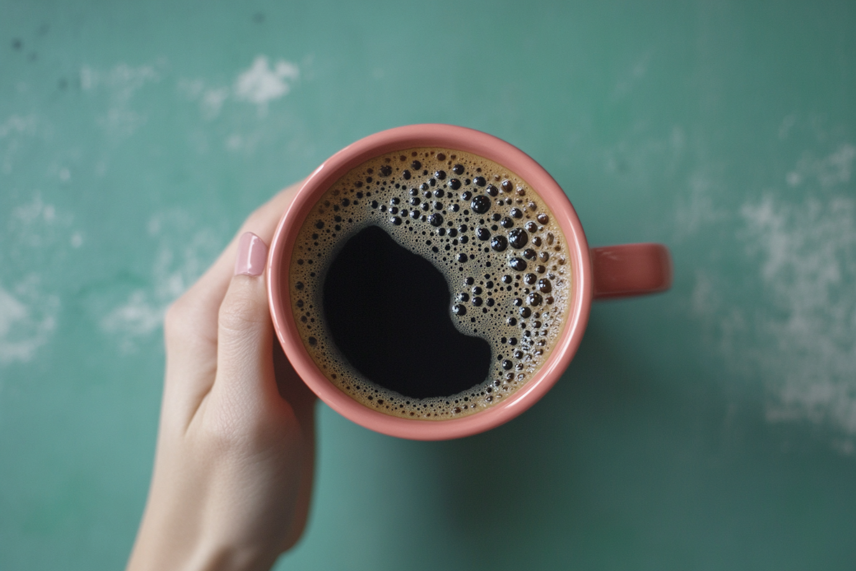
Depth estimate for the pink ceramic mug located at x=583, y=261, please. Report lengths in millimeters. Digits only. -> 193
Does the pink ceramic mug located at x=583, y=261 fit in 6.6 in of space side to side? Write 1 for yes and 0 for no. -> 1
